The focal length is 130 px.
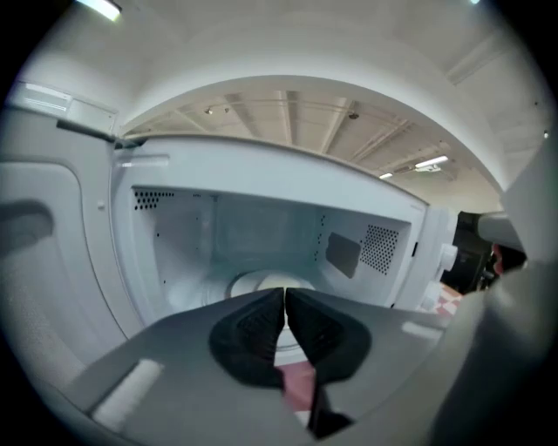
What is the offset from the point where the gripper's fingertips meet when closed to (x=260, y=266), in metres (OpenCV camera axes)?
(-0.063, 0.064, 0.230)

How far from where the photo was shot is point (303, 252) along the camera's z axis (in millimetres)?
402

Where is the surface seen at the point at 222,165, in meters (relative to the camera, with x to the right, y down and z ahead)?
(-0.037, -0.037, 0.077)

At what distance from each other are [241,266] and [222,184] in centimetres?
29.0

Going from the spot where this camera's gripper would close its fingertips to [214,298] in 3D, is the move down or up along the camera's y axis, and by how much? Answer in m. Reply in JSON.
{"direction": "down", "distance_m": 0.079}

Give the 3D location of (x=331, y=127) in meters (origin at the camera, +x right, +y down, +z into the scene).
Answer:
(1.529, -2.865, 3.315)

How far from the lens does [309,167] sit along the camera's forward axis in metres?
0.087

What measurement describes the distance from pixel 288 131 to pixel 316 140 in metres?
1.125

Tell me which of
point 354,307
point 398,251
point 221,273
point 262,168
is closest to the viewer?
point 354,307

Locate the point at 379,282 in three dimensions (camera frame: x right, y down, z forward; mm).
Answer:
(149, 91, 162)

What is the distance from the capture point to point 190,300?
0.169m

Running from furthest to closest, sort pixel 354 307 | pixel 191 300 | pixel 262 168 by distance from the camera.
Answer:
pixel 191 300
pixel 262 168
pixel 354 307

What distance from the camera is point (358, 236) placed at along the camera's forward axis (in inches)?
8.87

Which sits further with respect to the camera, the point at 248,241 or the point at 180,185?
the point at 248,241

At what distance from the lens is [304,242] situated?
0.397m

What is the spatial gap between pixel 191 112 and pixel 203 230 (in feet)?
14.200

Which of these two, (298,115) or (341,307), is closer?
(341,307)

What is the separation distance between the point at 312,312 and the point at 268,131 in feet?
16.751

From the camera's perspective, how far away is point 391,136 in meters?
2.611

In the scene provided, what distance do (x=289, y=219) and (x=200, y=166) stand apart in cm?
31.2

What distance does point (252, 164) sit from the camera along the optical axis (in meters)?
0.080

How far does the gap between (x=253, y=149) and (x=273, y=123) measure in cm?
463.2

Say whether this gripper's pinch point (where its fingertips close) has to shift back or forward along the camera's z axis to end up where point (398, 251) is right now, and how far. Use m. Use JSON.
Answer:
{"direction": "forward", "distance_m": 0.031}

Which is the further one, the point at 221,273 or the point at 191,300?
the point at 221,273

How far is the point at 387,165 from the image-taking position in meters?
3.604

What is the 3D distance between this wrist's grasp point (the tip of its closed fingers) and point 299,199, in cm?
7.3

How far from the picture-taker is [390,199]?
0.108m
